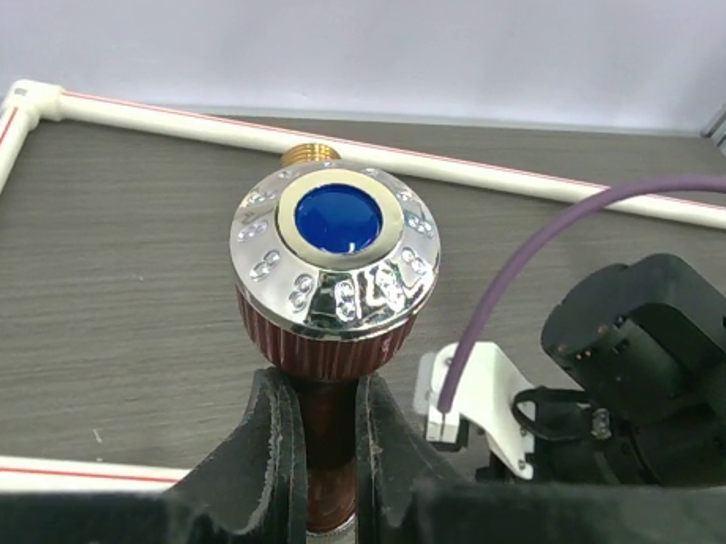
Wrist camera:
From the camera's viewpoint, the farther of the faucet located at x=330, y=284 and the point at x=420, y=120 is the point at x=420, y=120.
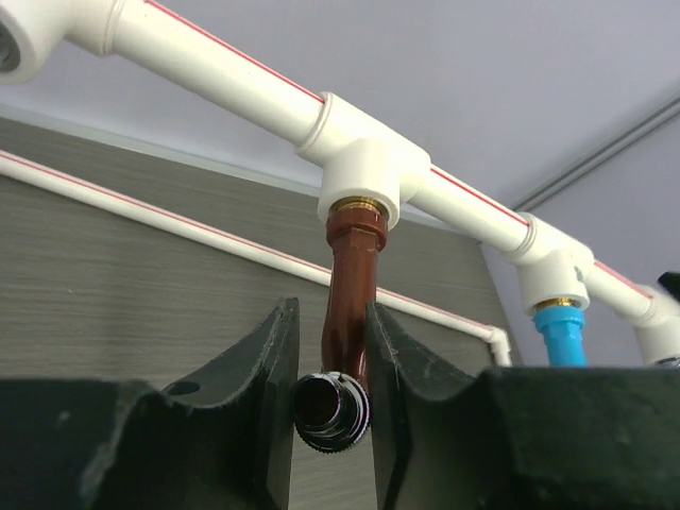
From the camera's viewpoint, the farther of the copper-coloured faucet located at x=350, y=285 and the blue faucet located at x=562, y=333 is the blue faucet.
